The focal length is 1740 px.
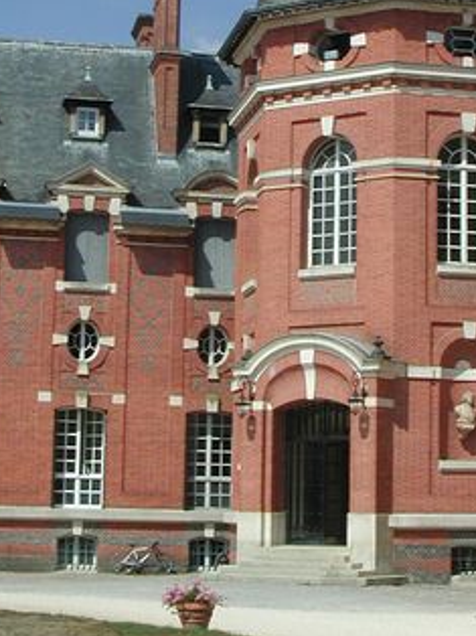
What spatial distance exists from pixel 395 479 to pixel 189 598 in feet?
42.0

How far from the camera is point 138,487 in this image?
41546 mm

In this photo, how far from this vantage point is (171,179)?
43.1m

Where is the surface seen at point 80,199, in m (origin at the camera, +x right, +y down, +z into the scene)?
(-3.80, -2.85, 41.99)

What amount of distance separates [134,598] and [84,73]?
60.0 ft

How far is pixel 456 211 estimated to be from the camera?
119 feet

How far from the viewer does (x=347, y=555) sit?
115ft

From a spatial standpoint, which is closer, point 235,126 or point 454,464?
point 454,464

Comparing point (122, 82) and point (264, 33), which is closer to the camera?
point (264, 33)

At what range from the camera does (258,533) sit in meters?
36.4

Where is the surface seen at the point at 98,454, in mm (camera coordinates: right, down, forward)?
(-3316, 3238, 41854)

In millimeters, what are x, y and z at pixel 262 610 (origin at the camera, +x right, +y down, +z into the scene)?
(385, 4554, 27488)

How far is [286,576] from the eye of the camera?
115 feet

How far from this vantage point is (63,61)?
45.4m

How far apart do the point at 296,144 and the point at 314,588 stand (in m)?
9.61

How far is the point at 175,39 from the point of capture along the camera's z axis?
4363 centimetres

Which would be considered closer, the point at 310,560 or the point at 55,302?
the point at 310,560

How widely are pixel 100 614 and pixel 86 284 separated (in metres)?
17.0

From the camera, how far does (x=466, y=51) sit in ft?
119

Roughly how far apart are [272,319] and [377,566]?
5.83 metres

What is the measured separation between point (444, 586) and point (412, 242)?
6.91m
